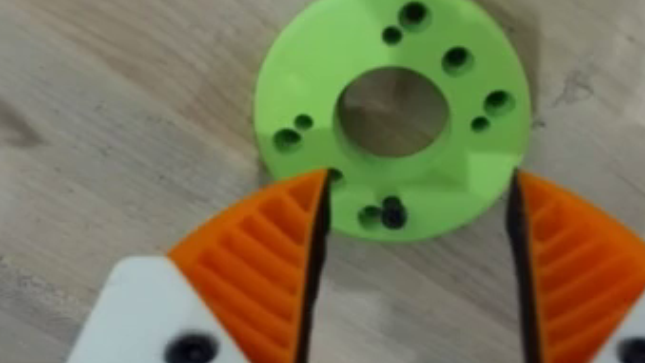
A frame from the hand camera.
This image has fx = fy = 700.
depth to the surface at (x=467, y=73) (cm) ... 21.7
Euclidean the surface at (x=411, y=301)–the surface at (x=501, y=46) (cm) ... 11.1
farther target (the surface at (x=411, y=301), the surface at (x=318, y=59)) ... surface at (x=411, y=301)
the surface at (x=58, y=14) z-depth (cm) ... 24.2
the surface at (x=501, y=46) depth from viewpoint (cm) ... 21.3
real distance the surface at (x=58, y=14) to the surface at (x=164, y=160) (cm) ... 6.0
